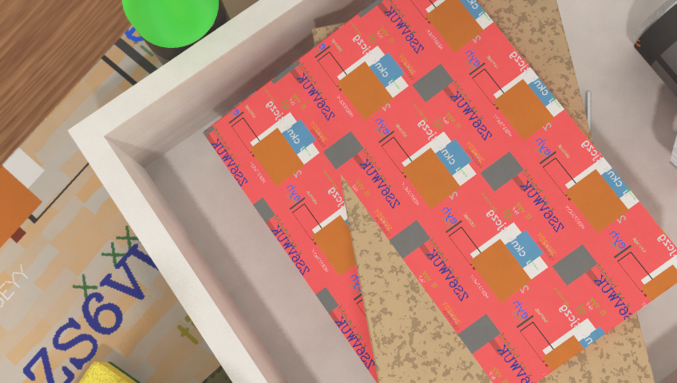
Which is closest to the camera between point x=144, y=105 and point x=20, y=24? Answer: point x=144, y=105
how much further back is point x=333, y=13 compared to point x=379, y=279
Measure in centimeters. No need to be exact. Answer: approximately 7 centimeters
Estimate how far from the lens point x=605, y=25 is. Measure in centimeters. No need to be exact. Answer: approximately 50 centimeters
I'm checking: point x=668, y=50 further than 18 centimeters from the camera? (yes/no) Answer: yes
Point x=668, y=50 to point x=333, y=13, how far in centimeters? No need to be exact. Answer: approximately 19 centimeters
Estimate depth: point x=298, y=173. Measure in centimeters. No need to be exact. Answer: approximately 43 centimeters
